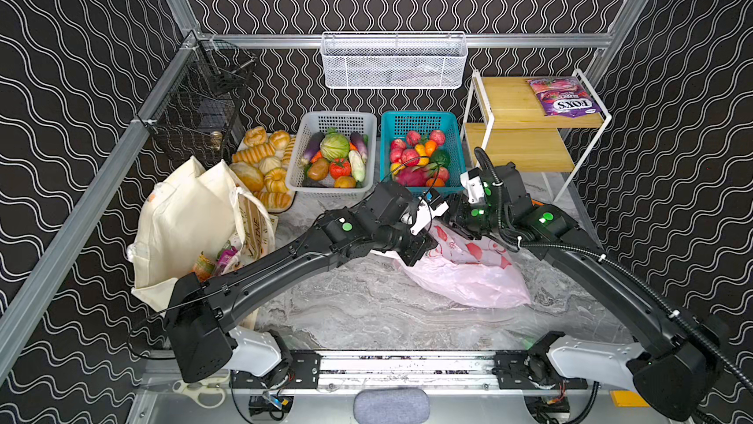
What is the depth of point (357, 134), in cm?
119.9
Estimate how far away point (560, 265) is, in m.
0.51
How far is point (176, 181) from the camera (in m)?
0.76
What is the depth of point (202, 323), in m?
0.40
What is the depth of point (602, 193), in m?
1.00
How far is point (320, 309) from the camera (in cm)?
85.1
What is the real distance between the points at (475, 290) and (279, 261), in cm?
44.9
